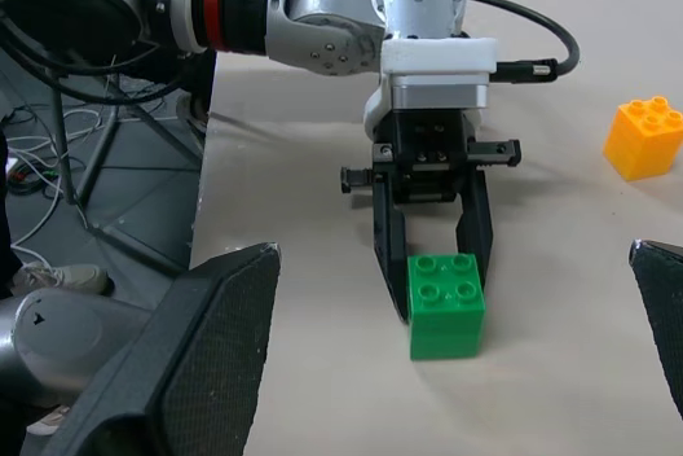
| required jaw opening for the yellow-orange cube at (648, 131) | 4.1 cm. |
| true width of the green cube at (446, 303) | 3.1 cm. |
| the green cube at (446, 303) overall length | 4.7 cm. |
| lens-to-yellow-orange cube at (648, 131) distance | 29.3 cm. |
| Distance (the yellow-orange cube at (648, 131), the green cube at (446, 303)) | 16.9 cm. |
| estimated depth of the green cube at (446, 303) | 21.3 cm. |
